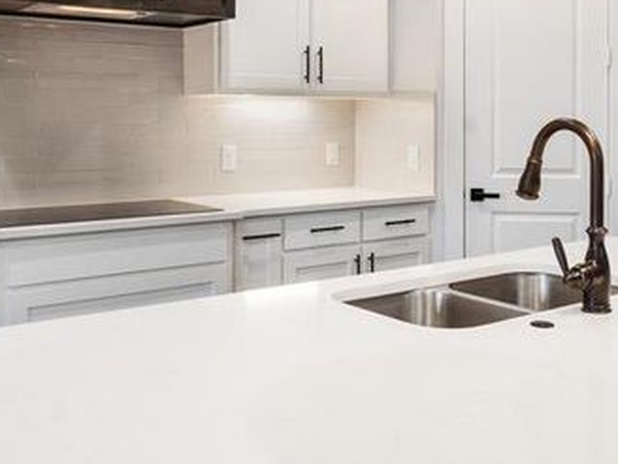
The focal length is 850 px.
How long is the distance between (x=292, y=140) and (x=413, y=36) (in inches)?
30.8

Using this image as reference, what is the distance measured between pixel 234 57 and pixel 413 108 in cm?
100

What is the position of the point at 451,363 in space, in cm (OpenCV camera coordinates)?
(22, 20, 135)

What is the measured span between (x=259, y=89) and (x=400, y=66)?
2.59 feet

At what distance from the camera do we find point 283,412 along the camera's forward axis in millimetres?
1134

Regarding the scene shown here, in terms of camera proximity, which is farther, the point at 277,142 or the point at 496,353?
the point at 277,142

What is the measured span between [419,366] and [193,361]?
349mm

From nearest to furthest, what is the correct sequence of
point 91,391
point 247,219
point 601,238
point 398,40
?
point 91,391, point 601,238, point 247,219, point 398,40

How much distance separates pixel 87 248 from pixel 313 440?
206 centimetres

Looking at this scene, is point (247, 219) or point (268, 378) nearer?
point (268, 378)

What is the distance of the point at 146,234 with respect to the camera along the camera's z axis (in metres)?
3.08

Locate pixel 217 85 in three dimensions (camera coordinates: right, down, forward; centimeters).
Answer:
(-38, -61, 349)

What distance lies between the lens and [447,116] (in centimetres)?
383

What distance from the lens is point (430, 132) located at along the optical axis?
3.93 metres

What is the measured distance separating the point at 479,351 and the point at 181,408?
20.6 inches

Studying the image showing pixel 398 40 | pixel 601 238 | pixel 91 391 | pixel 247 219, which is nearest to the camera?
pixel 91 391

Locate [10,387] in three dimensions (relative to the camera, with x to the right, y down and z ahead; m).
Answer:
(-0.42, 0.21, 1.22)

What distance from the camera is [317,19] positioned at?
373 cm

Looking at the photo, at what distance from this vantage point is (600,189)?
1771mm

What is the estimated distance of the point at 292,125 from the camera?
416 cm

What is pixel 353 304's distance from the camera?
1.85 m

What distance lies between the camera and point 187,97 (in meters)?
3.75

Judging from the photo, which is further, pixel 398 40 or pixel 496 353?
pixel 398 40
